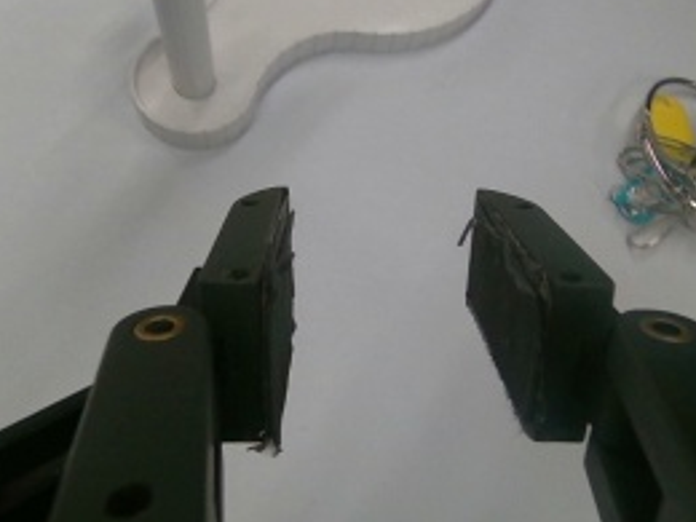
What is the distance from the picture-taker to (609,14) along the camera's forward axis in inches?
13.23

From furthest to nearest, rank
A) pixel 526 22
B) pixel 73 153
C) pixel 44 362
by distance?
pixel 526 22, pixel 73 153, pixel 44 362

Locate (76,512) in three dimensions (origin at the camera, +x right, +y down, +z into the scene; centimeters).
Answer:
(-2.3, 2.2, 5.0)

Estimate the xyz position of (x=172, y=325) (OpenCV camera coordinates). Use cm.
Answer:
(-2.3, 0.9, 7.8)

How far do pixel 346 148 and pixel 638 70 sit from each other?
17.9 centimetres

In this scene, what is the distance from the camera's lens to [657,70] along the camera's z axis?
33.0 centimetres

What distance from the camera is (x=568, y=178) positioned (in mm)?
302

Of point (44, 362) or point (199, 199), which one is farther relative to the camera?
point (199, 199)

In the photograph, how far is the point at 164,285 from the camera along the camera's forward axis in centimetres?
25.7

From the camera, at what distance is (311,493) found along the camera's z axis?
0.242 meters

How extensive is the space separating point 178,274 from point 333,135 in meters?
0.101

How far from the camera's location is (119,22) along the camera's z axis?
28.8cm

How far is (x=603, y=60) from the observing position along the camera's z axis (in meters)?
0.327

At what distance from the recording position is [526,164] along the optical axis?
0.300m

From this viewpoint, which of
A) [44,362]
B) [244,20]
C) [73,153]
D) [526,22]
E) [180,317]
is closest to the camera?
[180,317]

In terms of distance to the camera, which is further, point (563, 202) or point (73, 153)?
point (563, 202)

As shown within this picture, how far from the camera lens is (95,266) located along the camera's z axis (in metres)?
0.254

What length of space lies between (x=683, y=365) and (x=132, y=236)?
23.6cm

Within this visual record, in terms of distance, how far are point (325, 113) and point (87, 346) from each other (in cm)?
15.5

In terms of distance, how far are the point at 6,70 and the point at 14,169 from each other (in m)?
0.052

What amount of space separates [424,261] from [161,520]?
23.5 cm

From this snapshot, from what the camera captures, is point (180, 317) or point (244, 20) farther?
point (244, 20)

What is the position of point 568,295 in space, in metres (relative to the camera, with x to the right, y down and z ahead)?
(0.029, 0.005, 0.078)
